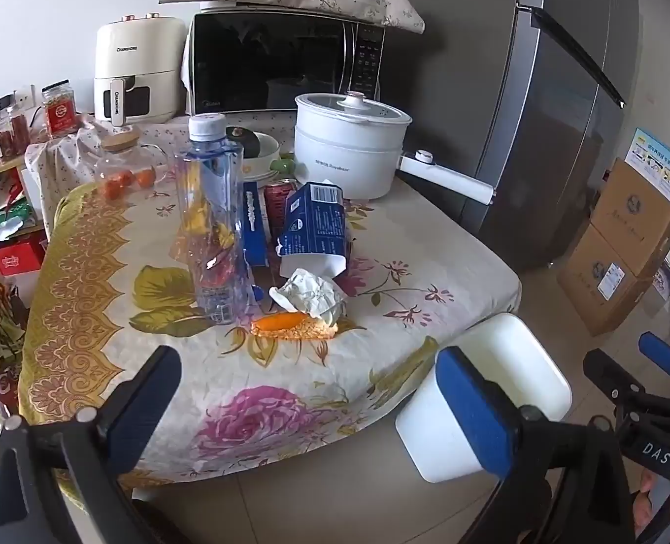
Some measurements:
(1) Depth of the spot at pixel (x=549, y=164) from the viewer, in centimeters? Leave out the unit.
Solution: 62.4
(2) the spot at pixel (x=367, y=198) or the spot at pixel (x=415, y=278) nearer to camera
Solution: spot at pixel (x=415, y=278)
(3) I'm trying to figure out how much farther back the spot at pixel (x=488, y=41) is than the spot at pixel (x=333, y=439). Any idea, in centimeters? Leave out the unit.
Solution: 7.3
(4) Estimate the distance from the camera to the spot at pixel (x=102, y=291). [centimeters] Leave out the unit.
Solution: 32.0
(5) Check whether the distance from the camera to the spot at pixel (x=180, y=138) exceeds 100cm.
Solution: No.
(6) Quick check: how far is the spot at pixel (x=488, y=41) from the spot at pixel (x=102, y=291), in centimeters? Leave out the unit.
Solution: 88.3
